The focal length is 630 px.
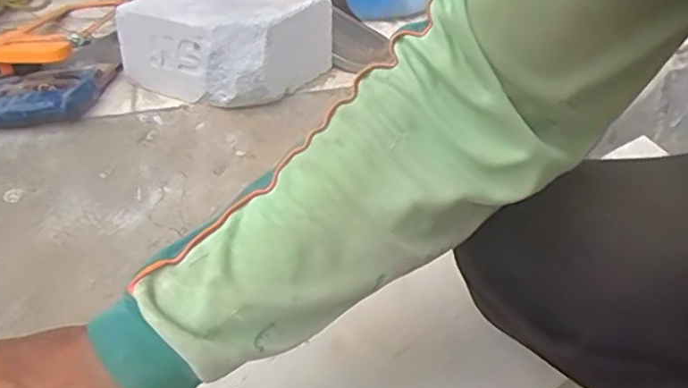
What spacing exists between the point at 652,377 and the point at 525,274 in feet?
0.30

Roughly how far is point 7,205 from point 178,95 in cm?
22.0

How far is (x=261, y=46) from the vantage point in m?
0.67

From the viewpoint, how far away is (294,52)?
2.362ft

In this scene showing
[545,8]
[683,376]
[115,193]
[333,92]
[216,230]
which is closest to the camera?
[545,8]

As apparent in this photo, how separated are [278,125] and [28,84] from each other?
0.30m

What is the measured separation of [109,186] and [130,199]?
1.21 inches

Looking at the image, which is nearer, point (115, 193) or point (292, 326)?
point (292, 326)

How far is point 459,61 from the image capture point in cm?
33.0

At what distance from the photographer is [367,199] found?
0.33 meters

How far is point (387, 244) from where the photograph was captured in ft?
1.12

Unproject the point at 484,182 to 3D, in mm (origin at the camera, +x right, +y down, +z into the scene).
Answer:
(76, -6, 345)

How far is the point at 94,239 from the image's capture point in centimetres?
60.0

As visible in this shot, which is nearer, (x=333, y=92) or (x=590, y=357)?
(x=590, y=357)

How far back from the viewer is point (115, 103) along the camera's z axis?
0.72 metres

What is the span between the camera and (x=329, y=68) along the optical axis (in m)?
0.79

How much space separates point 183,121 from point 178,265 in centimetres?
41.7

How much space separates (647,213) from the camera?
1.358 feet

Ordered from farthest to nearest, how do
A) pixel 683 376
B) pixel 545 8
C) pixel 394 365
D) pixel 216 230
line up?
pixel 394 365, pixel 683 376, pixel 216 230, pixel 545 8

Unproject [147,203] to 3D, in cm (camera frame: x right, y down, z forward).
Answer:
(-19.8, 0.9, 62.5)

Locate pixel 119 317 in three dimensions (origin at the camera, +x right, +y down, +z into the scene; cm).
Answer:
(-11.3, 6.2, 31.3)

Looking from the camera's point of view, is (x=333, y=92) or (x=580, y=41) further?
(x=333, y=92)

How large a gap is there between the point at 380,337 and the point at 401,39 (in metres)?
0.29
